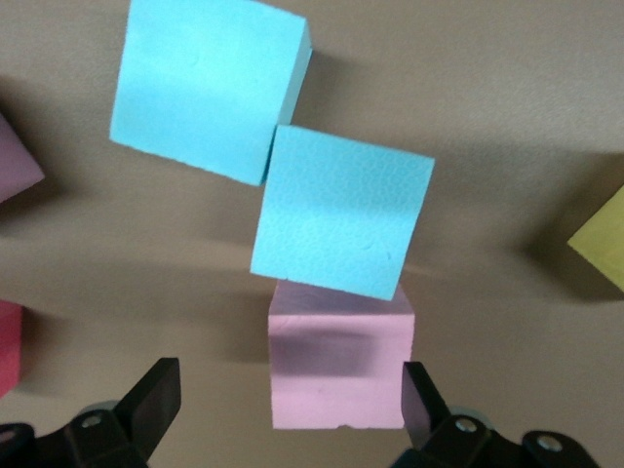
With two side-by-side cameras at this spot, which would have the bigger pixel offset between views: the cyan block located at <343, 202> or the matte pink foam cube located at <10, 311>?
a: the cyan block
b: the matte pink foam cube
a
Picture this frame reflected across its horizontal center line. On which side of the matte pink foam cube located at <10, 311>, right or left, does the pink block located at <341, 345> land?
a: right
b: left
a
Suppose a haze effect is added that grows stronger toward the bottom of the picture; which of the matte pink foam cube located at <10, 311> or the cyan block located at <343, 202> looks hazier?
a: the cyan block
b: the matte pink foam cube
b
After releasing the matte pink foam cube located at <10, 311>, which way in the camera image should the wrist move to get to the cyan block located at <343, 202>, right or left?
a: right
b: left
a
